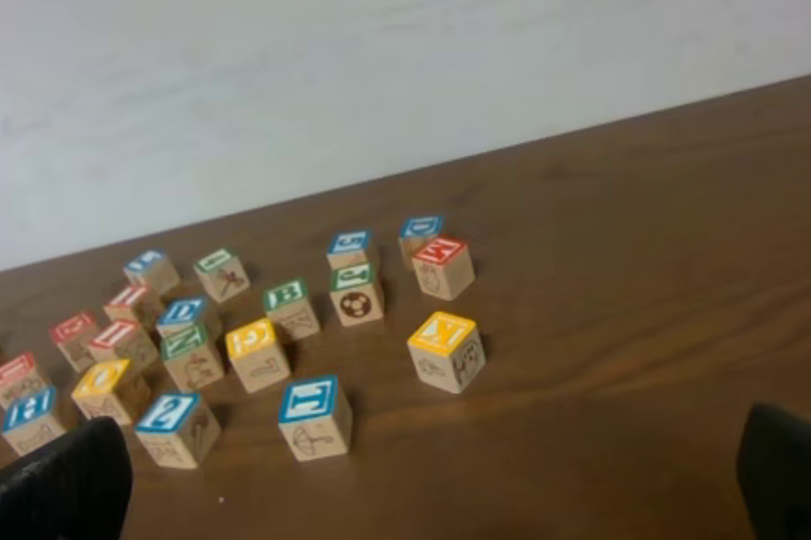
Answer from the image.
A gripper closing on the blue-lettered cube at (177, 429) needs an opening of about 4 cm.
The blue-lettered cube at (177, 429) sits 33 cm from the camera.
